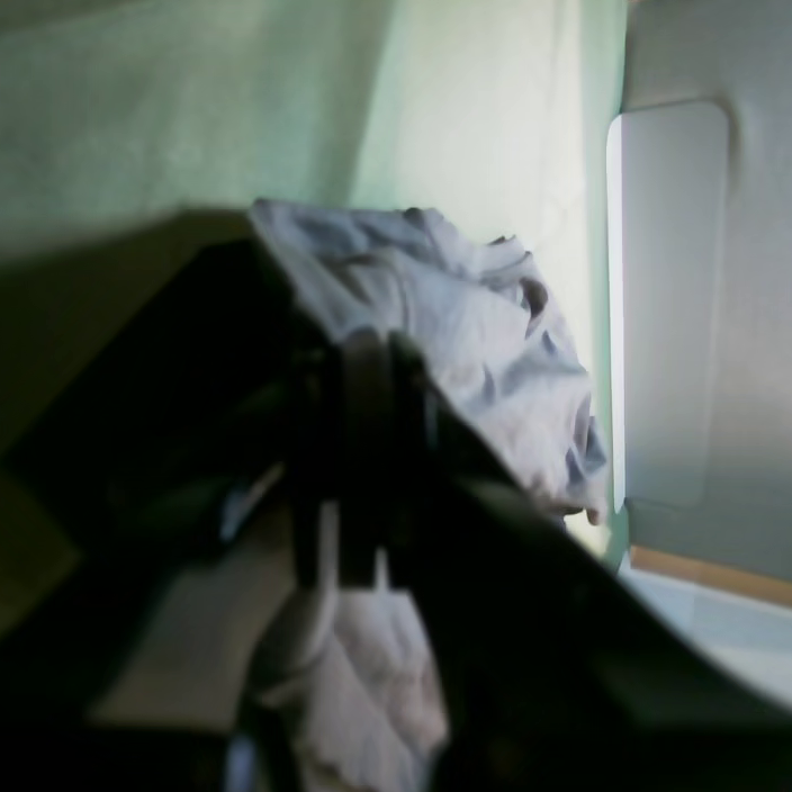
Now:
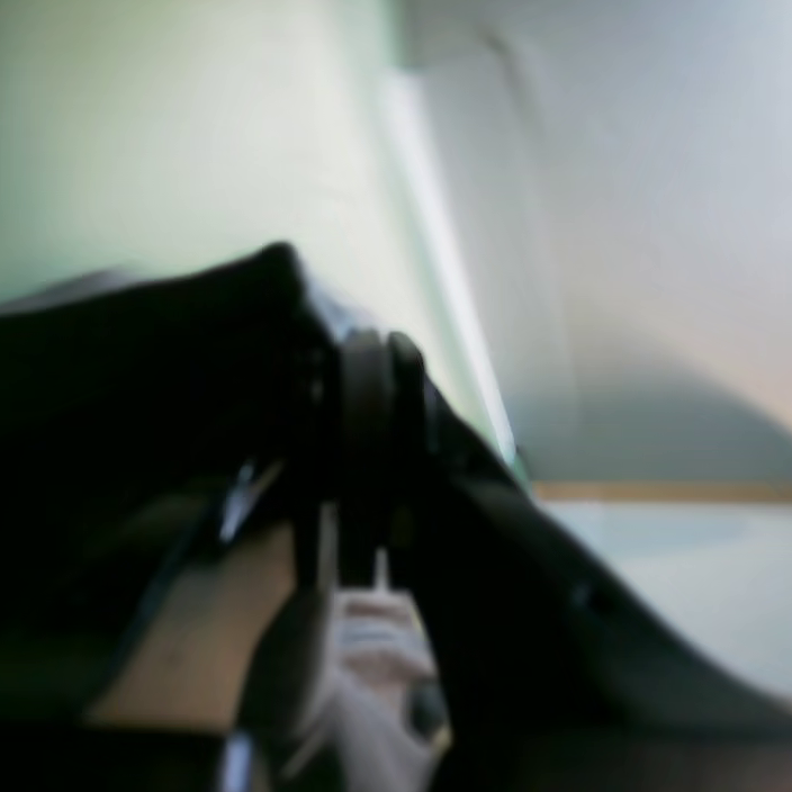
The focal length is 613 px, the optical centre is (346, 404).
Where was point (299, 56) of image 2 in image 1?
[565, 78]
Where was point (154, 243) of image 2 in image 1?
[449, 193]
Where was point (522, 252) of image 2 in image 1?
[693, 306]
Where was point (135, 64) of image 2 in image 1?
[472, 46]
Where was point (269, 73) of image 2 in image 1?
[544, 84]
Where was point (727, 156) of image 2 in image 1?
out of view
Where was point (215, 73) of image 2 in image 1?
[514, 71]
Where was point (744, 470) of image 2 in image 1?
out of view
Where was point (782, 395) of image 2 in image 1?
out of view
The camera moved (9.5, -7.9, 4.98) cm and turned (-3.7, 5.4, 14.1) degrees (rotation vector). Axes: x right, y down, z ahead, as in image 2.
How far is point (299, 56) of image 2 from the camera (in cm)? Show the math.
Same point in image 1: (565, 78)
Lens distortion: small
Corrected for the turn = (565, 78) rotated by (3.7, -5.4, -14.1) degrees = (418, -4)
Parallax in x = 418 − 299 = 119 px
Pixels from centre = 418 − 346 = 72 px
Depth = (focal length × move right − pixels from centre × move ahead) ÷ parallax = (613 × 9.5 − 72 × 4.98) ÷ 119 = (5823.5 − 358.56) ÷ 119 = 5464.94 ÷ 119 = 45.9 cm
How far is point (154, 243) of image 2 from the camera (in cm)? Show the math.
Same point in image 1: (449, 193)
Lens distortion: small
Corrected for the turn = (449, 193) rotated by (3.7, -5.4, -14.1) degrees = (333, 138)
Parallax in x = 333 − 154 = 179 px
Pixels from centre = 333 − 346 = -13 px
Depth = (focal length × move right − pixels from centre × move ahead) ÷ parallax = (613 × 9.5 − (-13) × 4.98) ÷ 179 = (5823.5 − (-64.74)) ÷ 179 = 5888.24 ÷ 179 = 32.9 cm
